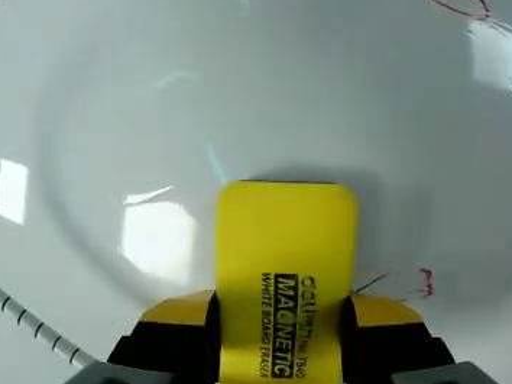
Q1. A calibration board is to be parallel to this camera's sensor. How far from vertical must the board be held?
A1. 82 degrees

